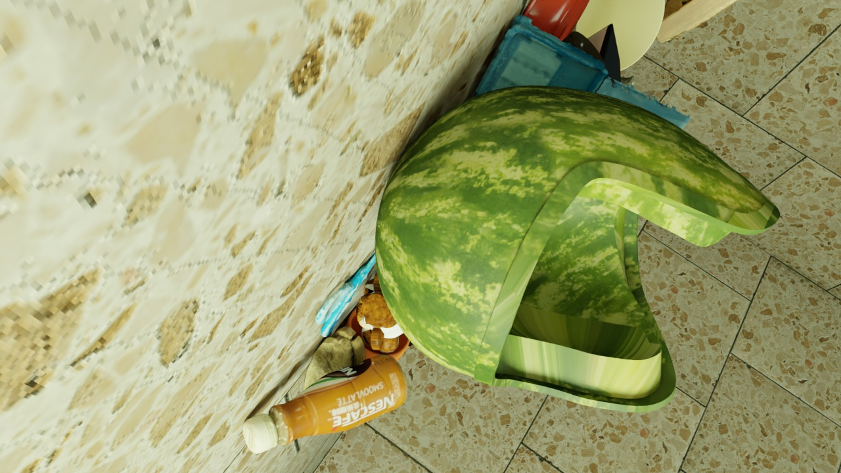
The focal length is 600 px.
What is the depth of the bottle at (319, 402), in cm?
59.5
